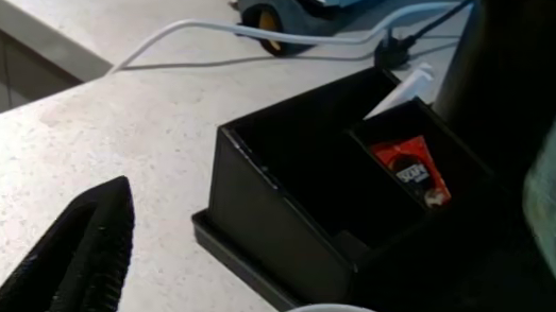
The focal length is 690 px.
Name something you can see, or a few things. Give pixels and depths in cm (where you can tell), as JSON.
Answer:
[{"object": "kettle", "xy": [550, 47], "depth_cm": 45.1}, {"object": "red sachet", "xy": [410, 168]}]

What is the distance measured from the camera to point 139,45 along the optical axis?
698 mm

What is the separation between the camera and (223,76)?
665 millimetres

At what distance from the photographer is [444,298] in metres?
0.458

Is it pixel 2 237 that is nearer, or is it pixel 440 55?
pixel 2 237

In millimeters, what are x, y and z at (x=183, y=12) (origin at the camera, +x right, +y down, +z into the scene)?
(-101, -153, 771)

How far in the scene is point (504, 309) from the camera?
0.457 metres

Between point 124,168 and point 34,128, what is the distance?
0.277ft

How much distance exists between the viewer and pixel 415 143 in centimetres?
50.5

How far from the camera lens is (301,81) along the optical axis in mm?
681

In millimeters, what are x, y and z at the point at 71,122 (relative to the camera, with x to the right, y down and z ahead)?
(-165, -26, 565)

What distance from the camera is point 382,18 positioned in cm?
82.0

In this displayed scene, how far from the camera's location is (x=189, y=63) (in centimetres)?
67.4

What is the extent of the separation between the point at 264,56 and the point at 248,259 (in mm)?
317

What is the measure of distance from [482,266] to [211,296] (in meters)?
0.198

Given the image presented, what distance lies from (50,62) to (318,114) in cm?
36.3

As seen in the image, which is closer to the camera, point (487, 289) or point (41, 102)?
point (487, 289)
